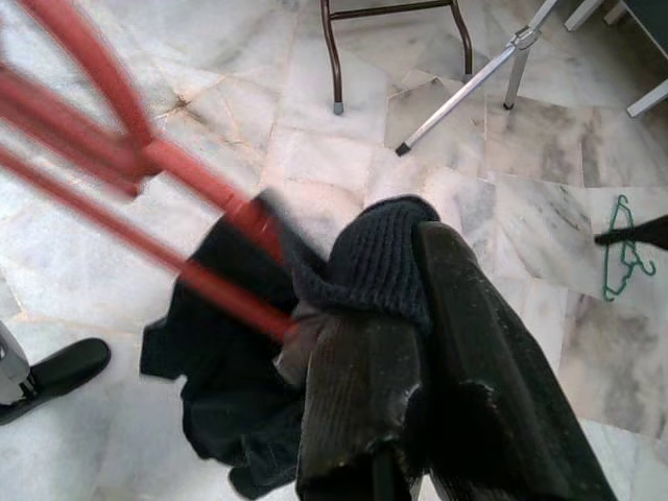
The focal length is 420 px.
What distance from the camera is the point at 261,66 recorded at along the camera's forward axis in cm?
97.1

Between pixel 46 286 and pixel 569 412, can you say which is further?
pixel 46 286

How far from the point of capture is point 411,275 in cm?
6.8

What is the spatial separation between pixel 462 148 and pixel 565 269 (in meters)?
0.373

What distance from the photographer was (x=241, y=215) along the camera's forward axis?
0.119 metres

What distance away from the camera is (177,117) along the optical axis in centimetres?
87.8

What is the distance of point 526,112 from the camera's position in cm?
114.6

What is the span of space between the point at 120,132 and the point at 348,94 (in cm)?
96.1

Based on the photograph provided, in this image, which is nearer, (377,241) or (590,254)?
(377,241)

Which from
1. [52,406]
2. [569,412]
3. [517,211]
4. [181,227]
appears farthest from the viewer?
[517,211]

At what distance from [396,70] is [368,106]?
0.508 ft

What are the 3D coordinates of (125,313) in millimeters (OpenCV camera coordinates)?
(-367, 117, 719)

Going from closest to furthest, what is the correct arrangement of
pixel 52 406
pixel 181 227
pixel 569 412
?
1. pixel 569 412
2. pixel 52 406
3. pixel 181 227

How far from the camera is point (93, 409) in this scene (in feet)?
2.159

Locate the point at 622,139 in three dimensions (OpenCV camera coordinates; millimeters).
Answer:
(820, -307, 1208)

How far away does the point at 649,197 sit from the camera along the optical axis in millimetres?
1141

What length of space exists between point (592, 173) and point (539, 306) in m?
0.452

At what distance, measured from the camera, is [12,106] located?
4.14 inches

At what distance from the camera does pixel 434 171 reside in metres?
0.989

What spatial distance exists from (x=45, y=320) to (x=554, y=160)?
3.892 feet

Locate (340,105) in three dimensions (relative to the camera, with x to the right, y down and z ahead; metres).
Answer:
(0.006, -0.323, 0.968)

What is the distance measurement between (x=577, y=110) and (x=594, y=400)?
0.805m

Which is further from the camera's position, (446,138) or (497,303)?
(446,138)
